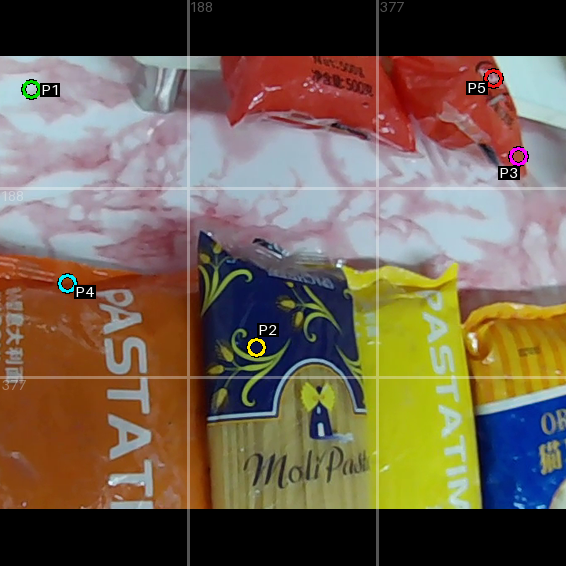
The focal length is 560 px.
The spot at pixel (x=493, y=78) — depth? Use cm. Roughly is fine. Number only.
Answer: 24
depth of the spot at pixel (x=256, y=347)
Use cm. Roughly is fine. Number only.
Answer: 21
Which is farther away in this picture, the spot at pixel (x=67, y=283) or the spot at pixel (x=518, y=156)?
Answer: spot at pixel (x=518, y=156)
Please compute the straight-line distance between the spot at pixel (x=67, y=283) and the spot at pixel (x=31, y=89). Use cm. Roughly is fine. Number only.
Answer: 13
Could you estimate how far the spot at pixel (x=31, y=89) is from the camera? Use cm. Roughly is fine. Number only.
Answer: 27
